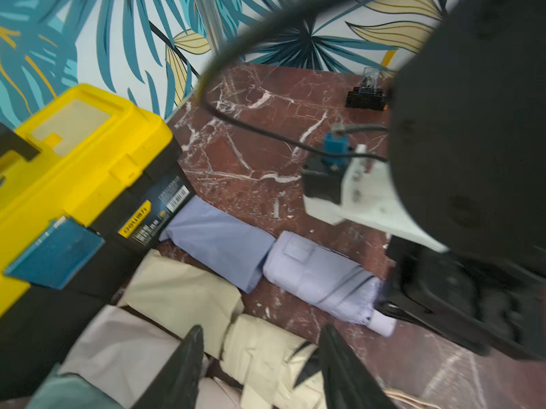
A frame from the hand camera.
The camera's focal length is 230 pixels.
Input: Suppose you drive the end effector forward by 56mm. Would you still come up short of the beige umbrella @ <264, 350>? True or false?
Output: True
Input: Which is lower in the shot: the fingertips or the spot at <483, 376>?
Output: The spot at <483, 376>
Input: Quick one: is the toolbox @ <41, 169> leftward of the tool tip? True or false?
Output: True
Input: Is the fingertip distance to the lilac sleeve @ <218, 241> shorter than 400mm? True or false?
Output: True
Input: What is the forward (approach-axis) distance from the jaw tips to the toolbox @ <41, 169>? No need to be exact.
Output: Approx. 169mm
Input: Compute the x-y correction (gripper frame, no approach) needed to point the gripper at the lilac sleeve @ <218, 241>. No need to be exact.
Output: 63mm to the left / 110mm down
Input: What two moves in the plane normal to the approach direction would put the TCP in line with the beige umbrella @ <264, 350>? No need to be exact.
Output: 3mm to the right / 151mm down
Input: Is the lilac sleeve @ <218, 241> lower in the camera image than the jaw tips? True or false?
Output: False
